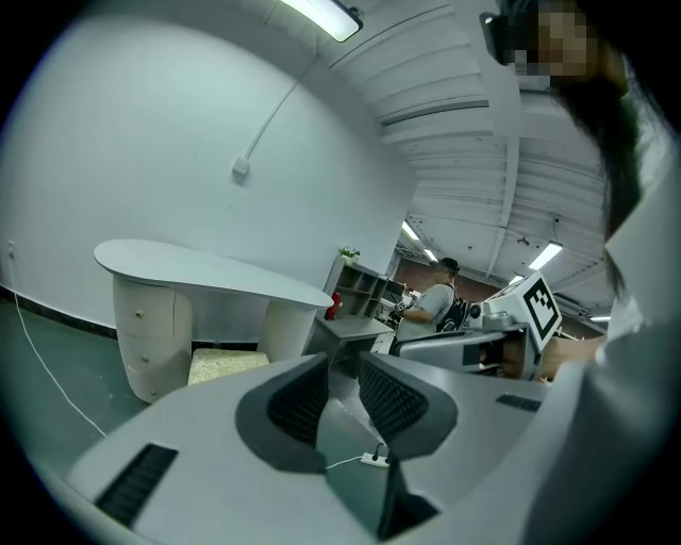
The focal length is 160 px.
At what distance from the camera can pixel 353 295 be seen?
1.798 metres

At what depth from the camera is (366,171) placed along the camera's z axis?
56.28 inches

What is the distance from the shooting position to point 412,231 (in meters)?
3.274

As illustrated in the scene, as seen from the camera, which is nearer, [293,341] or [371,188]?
[293,341]

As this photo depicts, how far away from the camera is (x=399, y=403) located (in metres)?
0.062

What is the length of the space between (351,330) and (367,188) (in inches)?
56.03

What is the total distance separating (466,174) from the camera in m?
1.517

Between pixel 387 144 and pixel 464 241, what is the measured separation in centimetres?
317.6

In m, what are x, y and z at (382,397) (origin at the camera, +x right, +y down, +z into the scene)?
(0.023, 0.069, 0.075)

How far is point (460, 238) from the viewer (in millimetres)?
3334

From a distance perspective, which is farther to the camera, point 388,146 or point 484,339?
point 388,146

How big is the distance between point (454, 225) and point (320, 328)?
3.285 m

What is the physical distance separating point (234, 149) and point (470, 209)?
3169 millimetres

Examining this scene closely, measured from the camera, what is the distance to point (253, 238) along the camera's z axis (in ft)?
3.293

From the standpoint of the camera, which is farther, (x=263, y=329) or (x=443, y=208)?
(x=443, y=208)

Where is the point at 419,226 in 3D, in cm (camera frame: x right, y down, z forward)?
(195.9, -117.1, 366.3)

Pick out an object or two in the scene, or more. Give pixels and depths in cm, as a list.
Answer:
- stool [225,363]: 53.6 cm
- table [213,274]: 58.8 cm

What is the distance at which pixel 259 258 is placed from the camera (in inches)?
42.03
